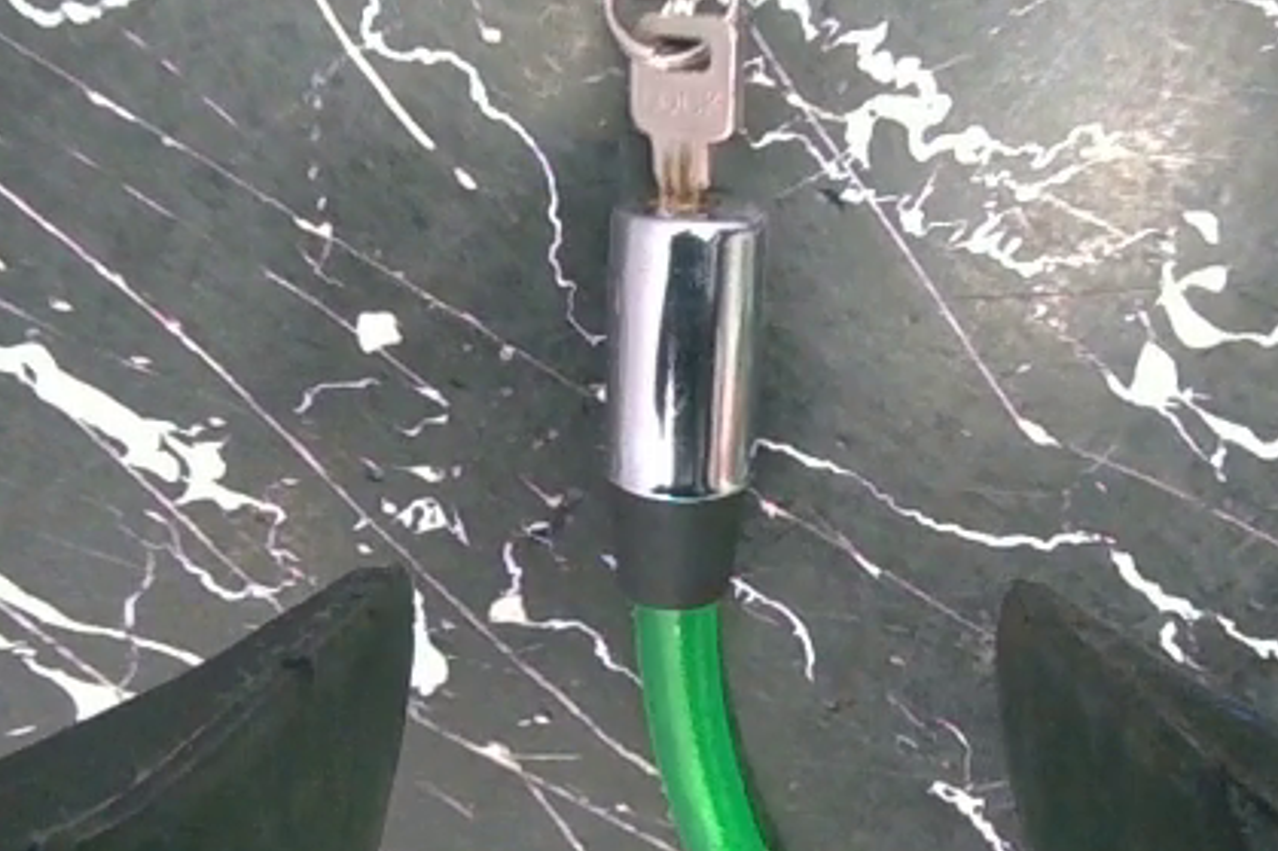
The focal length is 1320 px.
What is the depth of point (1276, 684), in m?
0.222
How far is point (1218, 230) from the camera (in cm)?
19.5
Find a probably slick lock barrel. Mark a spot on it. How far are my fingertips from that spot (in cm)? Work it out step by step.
Where the fingertips would meet: pixel (696, 603), depth: about 14.9 cm
Probably slick lock barrel: pixel (681, 297), depth: about 17.8 cm
Ahead = object depth - fingertip depth = 17.8 - 14.9 = 2.9 cm
Right of the fingertips: about -0.2 cm
Down from the fingertips: about -3.8 cm
Straight-line distance = sqrt(ahead^2 + right^2 + down^2) = sqrt(2.9^2 + (-0.2)^2 + (-3.8)^2) = 4.8 cm
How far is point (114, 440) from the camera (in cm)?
20.0
